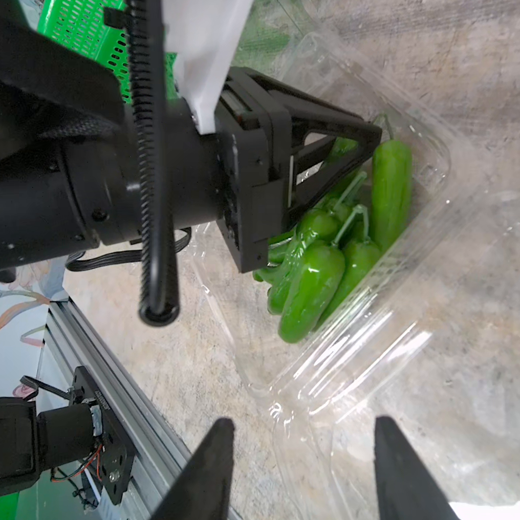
[request] Estimate the straight-line distance from the gripper tips to the small green peppers located at (310,281).
[reply] about 95 millimetres
[request] Does the hand's line of travel pass the hinged lid located at (514,324) at a distance of 40 millimetres or less?
[reply] no
[request] how far in front of the tool tip is the hinged lid located at (514,324), along the approach
[reply] about 72 millimetres
